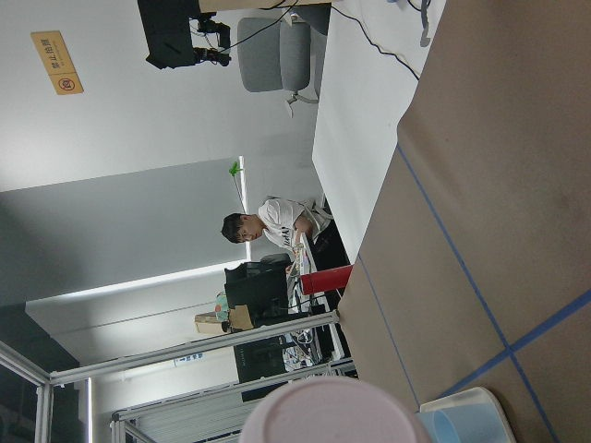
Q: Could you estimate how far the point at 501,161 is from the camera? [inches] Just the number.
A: 20.7
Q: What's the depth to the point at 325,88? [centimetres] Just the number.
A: 148.1
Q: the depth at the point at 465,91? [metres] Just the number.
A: 0.570
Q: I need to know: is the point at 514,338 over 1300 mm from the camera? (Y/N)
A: N.
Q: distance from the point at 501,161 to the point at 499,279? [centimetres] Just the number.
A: 16.0
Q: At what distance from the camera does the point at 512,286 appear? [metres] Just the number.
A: 0.549
